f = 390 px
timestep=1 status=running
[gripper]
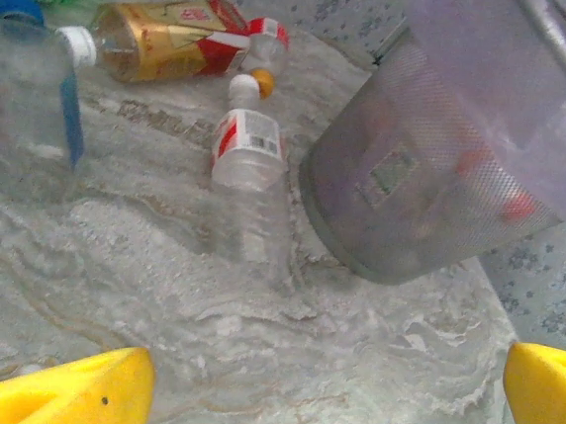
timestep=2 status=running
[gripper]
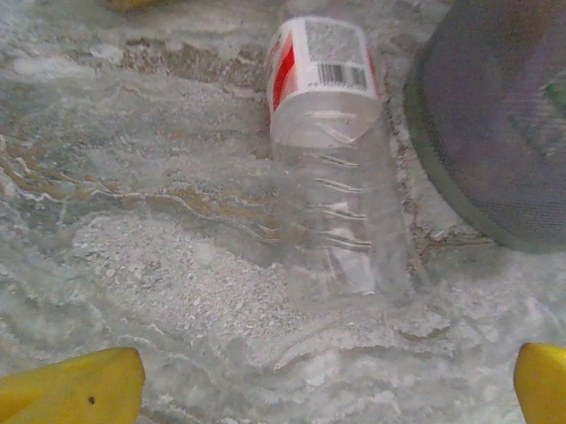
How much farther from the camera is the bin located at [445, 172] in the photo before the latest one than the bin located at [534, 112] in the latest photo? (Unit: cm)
11.2 cm
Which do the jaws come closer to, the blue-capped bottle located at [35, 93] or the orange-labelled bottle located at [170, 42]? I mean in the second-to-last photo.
The blue-capped bottle
